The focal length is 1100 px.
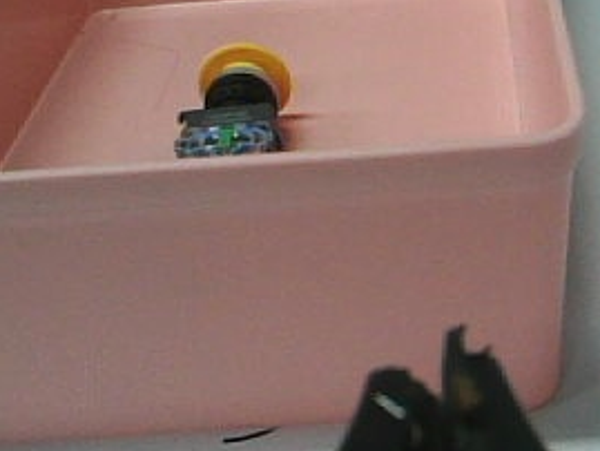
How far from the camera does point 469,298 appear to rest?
0.29 m

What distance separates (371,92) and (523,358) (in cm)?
20.3

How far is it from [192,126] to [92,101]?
0.351 feet

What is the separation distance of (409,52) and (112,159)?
144 millimetres

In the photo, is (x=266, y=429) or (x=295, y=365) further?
(x=266, y=429)

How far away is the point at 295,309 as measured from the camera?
30.0cm

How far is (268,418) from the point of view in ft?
1.08

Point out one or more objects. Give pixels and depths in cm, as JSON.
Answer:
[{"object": "button", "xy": [233, 108], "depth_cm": 42.5}]

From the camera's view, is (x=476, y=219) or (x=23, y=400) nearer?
(x=476, y=219)

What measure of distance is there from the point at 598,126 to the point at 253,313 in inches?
8.03

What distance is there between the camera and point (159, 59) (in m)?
0.53

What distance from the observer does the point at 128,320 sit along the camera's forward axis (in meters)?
0.31

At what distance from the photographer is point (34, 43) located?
0.52 metres

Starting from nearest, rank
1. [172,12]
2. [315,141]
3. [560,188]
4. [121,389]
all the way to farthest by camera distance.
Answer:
[560,188] < [121,389] < [315,141] < [172,12]

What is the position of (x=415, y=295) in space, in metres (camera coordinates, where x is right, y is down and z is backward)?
(0.031, 0.019, -0.292)

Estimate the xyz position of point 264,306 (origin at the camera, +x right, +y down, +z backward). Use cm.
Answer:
(-0.9, 2.2, -30.0)

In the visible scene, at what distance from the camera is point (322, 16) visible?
1.796ft

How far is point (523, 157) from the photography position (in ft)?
0.85
